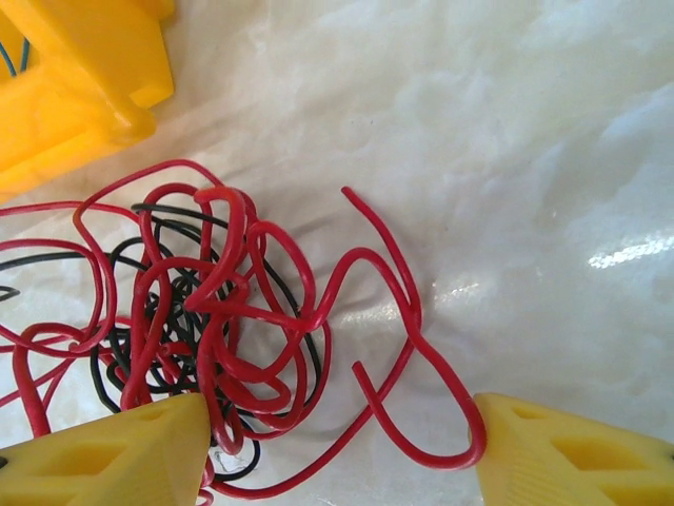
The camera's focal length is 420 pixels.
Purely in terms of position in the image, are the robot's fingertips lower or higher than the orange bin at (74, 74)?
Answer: lower
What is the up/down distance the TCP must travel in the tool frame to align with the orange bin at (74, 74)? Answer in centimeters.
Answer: up: 6.9 centimetres
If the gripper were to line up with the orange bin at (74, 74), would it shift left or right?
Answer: left
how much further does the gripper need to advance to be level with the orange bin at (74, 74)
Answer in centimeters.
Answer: 4.6 centimetres
